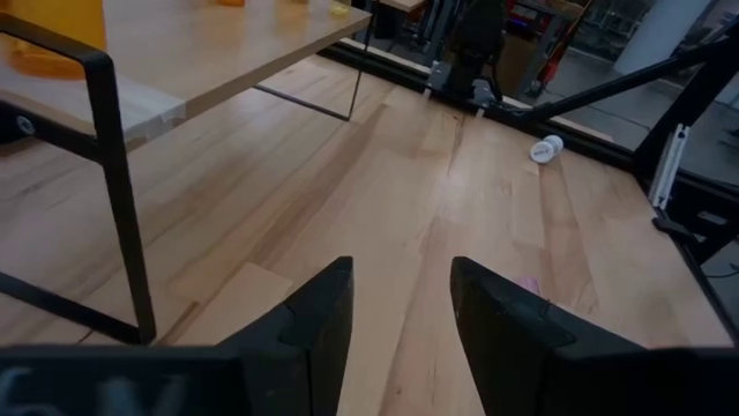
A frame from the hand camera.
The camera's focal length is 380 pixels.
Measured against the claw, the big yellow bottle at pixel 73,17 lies left.
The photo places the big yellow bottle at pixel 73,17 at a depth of 16.2 centimeters.
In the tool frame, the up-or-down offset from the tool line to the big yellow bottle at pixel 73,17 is 8.0 centimeters up.
